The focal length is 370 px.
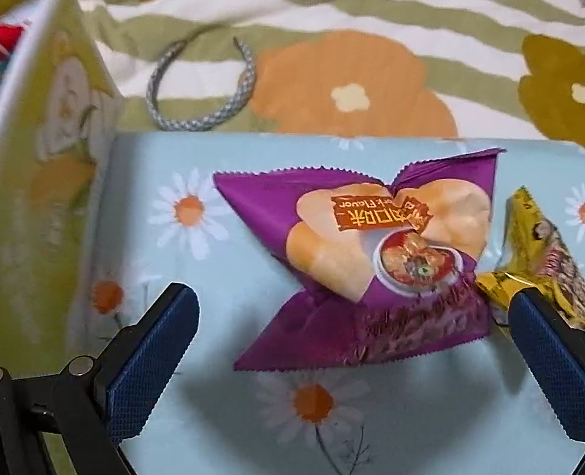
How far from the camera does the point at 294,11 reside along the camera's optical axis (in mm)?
472

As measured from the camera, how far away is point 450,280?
12.4cm

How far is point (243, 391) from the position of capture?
18.9 cm

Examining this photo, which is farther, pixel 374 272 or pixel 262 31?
pixel 262 31

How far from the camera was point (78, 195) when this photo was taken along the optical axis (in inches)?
6.91

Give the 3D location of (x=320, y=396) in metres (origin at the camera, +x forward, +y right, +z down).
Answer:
(0.189, 0.012, 0.087)

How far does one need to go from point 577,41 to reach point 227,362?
749 mm

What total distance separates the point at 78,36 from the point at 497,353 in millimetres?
293

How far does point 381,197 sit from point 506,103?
440 mm

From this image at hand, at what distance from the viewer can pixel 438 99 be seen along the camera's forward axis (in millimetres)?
441

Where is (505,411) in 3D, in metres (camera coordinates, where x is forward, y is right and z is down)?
(0.184, 0.124, 0.115)

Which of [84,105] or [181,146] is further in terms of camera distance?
[181,146]

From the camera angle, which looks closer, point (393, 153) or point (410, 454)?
point (410, 454)

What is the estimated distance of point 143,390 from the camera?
0.269 ft

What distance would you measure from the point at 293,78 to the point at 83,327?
14.87 inches

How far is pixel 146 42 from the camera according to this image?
43.5cm

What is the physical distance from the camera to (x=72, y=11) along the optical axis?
0.129 meters
